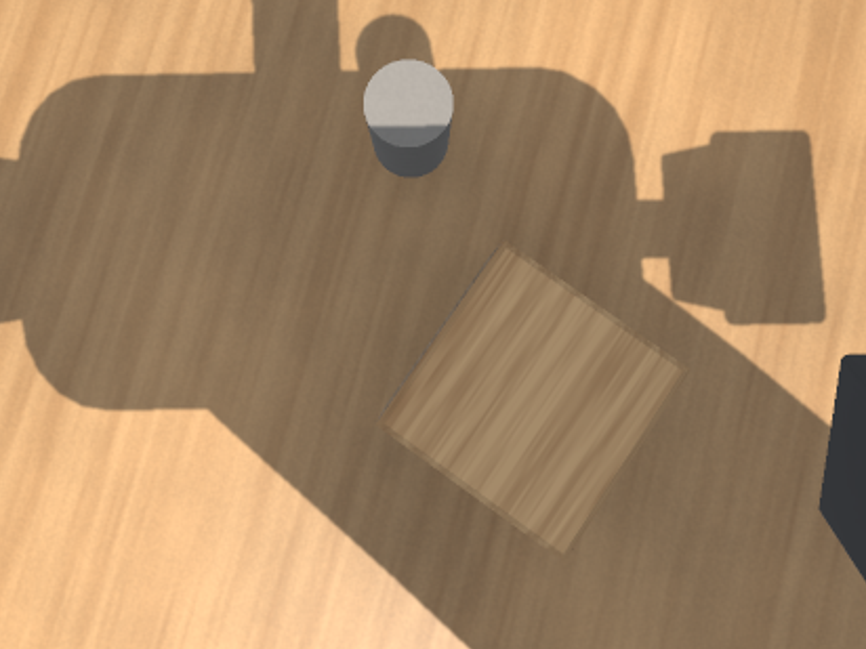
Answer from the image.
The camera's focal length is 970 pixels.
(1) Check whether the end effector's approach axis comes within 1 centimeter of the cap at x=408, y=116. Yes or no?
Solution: no
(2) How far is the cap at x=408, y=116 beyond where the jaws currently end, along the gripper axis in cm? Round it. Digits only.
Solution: 5
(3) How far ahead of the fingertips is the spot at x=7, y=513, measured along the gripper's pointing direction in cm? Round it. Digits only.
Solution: 5
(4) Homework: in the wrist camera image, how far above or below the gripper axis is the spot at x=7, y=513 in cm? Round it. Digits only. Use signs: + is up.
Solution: -5
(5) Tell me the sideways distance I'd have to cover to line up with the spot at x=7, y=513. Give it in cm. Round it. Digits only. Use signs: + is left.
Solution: +7
